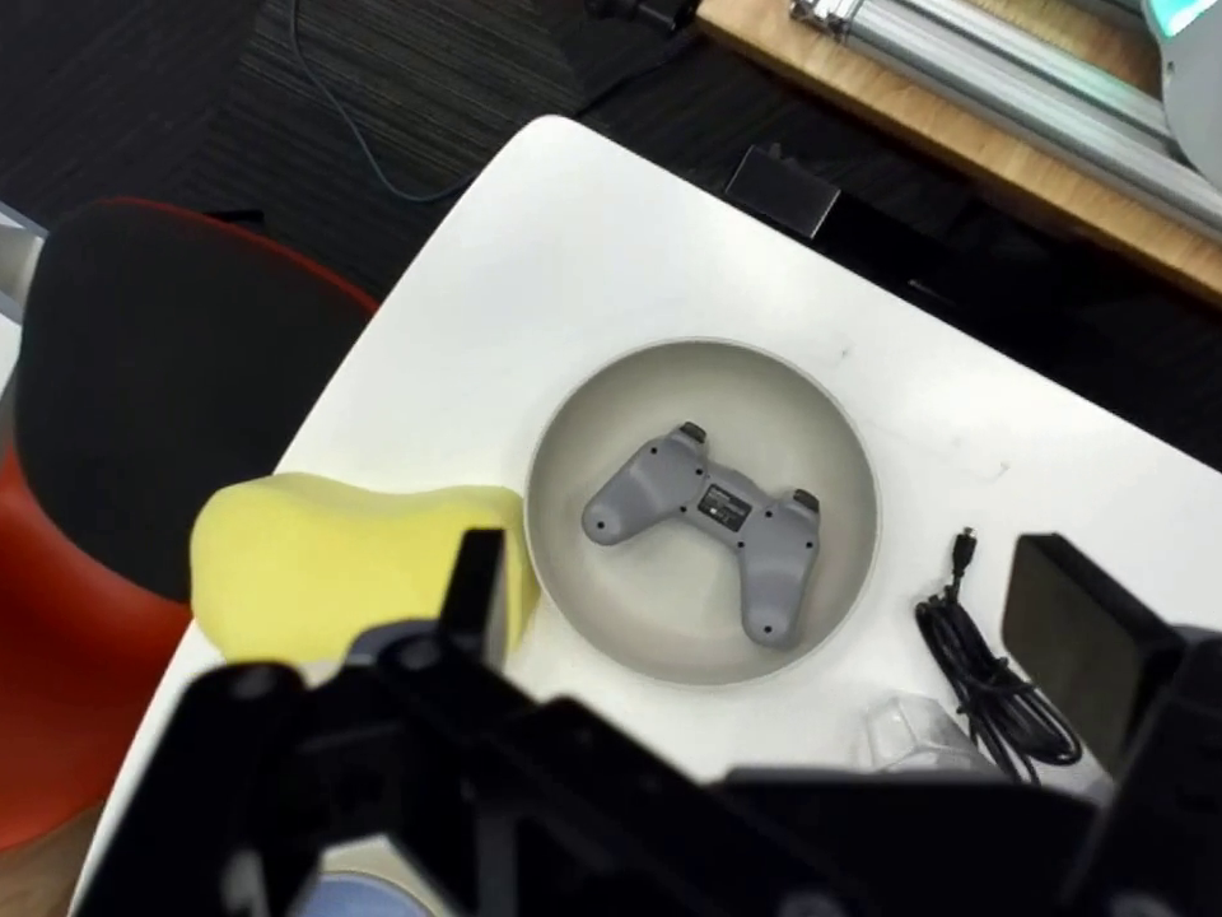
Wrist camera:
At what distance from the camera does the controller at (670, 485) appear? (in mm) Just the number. 589
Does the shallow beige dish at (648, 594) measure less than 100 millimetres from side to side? No
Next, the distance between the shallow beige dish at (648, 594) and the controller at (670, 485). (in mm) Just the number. 90
